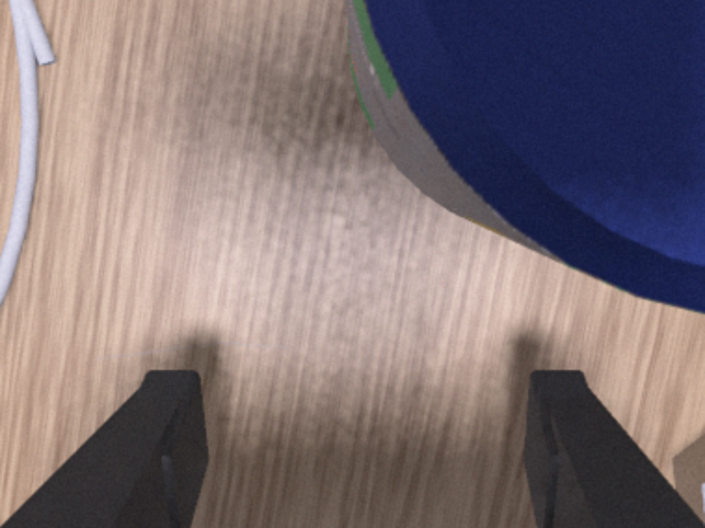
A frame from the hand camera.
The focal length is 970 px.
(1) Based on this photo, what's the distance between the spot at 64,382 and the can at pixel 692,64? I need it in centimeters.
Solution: around 14.6 centimeters
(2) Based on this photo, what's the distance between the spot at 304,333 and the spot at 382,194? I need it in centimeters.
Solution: around 3.1 centimeters
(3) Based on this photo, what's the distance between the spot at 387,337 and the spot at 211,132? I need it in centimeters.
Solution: around 5.1 centimeters
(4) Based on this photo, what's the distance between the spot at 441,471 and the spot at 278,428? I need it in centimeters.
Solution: around 3.4 centimeters
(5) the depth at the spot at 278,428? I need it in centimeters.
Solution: around 19.0 centimeters
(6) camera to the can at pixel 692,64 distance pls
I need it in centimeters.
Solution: around 7.5 centimeters
